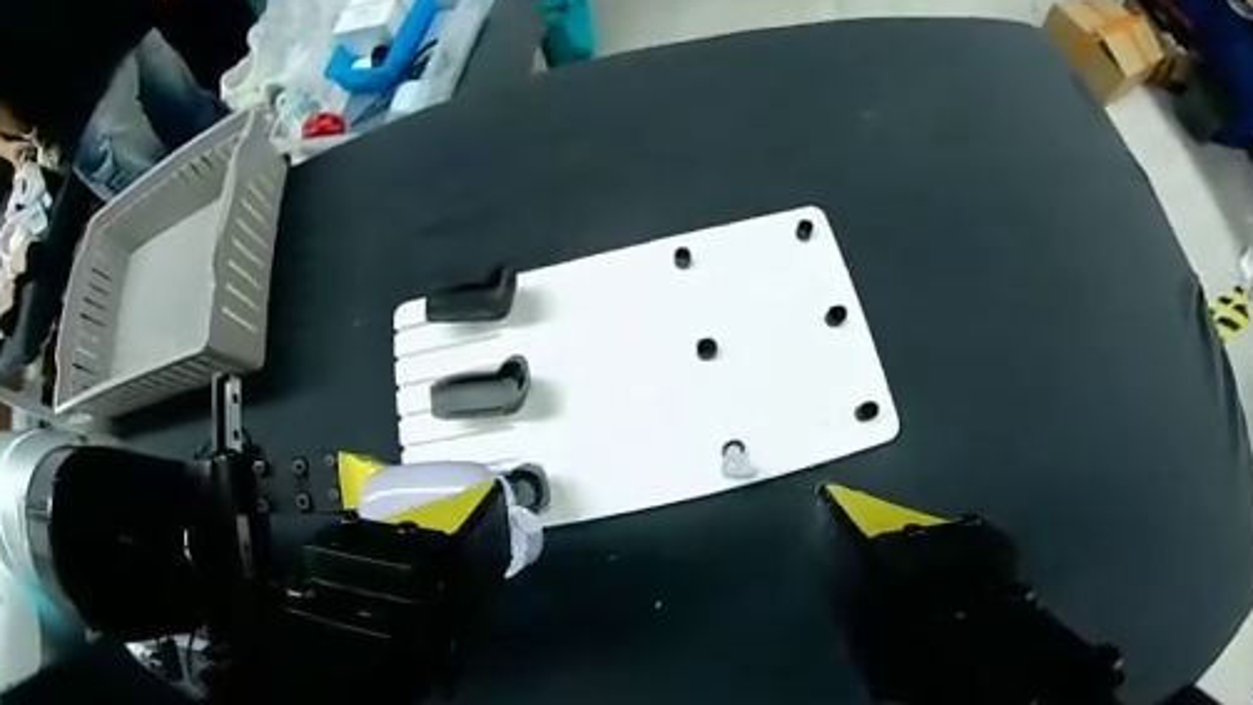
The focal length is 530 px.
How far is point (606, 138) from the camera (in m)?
0.385
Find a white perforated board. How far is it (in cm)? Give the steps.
Pixel: (626, 417)
Edge pixels: (607, 255), (666, 502)
Apparent size = √((666 − 607)² + (502 − 255)²) = 254 px
True size ≈ 15.5 cm
Distance = focal length × true size ÷ apparent size = 530 × 15.5 ÷ 254 = 32.3 cm
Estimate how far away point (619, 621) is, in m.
0.256
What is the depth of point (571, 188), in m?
0.369
